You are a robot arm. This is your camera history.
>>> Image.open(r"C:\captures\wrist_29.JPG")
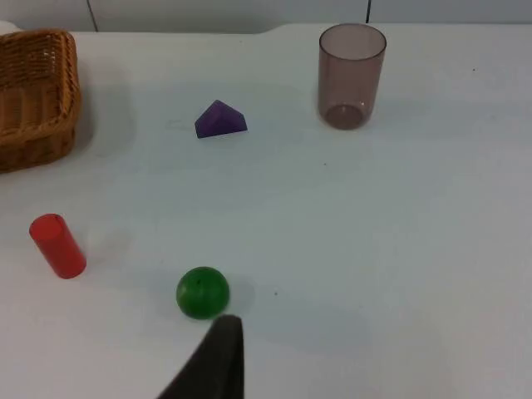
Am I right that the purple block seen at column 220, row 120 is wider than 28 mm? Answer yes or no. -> yes
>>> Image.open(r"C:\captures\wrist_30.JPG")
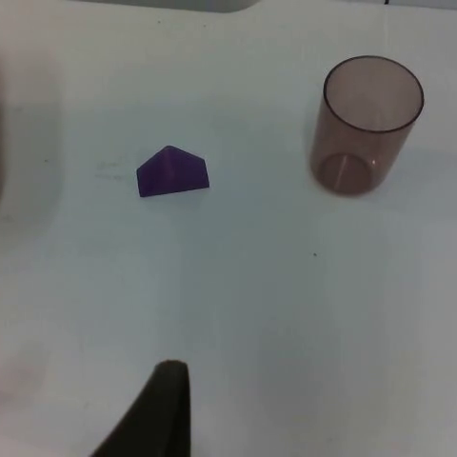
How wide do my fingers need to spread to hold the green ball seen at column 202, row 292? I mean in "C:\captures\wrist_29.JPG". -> Probably around 44 mm.
